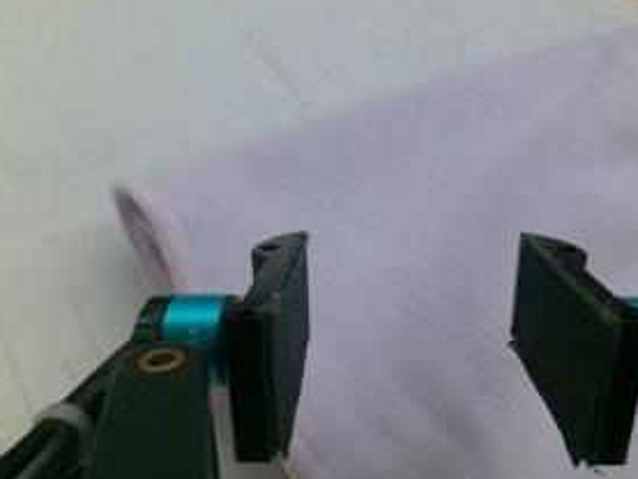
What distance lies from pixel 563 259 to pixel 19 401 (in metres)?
0.139

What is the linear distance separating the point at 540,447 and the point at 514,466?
0.011m

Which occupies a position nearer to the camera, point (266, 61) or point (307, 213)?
point (307, 213)

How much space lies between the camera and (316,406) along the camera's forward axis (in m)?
0.147

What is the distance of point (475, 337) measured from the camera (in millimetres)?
169

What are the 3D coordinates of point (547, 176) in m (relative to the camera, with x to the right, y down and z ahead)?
(0.110, -0.031, 0.232)

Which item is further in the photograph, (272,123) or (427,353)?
(272,123)

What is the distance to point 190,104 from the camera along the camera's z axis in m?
0.222

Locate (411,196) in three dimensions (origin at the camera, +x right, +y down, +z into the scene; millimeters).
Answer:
(39, -18, 206)

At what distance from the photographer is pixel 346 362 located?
0.157 m

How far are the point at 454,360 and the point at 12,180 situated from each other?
0.541ft

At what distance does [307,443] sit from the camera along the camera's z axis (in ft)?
0.458

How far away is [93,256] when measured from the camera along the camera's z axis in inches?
6.64

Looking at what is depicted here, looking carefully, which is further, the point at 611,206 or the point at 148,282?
the point at 611,206

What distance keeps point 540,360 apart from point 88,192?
16.0cm

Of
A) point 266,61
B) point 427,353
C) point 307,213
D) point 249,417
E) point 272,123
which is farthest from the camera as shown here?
point 266,61

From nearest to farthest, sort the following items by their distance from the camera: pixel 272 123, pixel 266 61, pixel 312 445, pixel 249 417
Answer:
pixel 249 417 < pixel 312 445 < pixel 272 123 < pixel 266 61

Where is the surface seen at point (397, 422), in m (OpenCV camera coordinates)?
(0.024, 0.055, 0.146)

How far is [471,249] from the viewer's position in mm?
193

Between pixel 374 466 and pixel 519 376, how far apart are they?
0.060 m

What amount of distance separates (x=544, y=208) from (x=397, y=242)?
0.078 m

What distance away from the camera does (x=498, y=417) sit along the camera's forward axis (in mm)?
152

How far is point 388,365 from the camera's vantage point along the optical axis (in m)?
0.158
